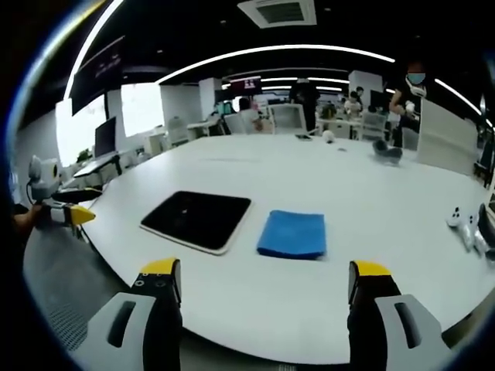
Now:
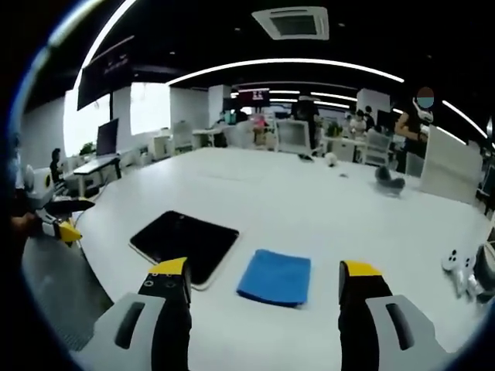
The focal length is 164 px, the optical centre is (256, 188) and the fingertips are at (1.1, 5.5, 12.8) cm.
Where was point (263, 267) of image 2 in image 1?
[280, 226]
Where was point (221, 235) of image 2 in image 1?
[233, 205]
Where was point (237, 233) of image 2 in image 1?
[249, 200]
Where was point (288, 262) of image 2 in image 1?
[303, 219]
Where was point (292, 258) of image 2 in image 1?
[306, 215]
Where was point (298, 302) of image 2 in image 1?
[318, 252]
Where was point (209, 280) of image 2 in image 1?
[226, 245]
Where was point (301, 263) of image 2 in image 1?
[315, 219]
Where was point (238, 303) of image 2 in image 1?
[259, 260]
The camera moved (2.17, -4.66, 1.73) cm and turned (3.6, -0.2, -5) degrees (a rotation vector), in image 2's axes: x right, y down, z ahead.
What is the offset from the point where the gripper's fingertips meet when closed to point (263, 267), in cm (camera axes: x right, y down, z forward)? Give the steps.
Match in image 1: (280, 226)
Lens distortion: too large to triangulate
Estimated depth: about 24.3 cm
Right of the camera: about 1.1 cm
Down from the camera: about 12.8 cm
From the fingertips = (right, down, depth) - fingertips = (1.1, 12.8, 24.3) - (1.1, 5.5, 12.8) = (0.0, 7.3, 11.5) cm
Would closing now pinch that exact spot? no
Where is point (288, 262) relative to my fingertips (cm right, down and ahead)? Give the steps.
Match in image 1: (303, 219)
Lens distortion: too large to triangulate
Estimated depth: about 24.9 cm
Right of the camera: about 5.3 cm
Down from the camera: about 12.2 cm
From the fingertips = (right, down, depth) - fingertips = (5.3, 12.2, 24.9) - (1.1, 5.5, 12.8) = (4.2, 6.7, 12.1) cm
Would closing now pinch that exact spot? no
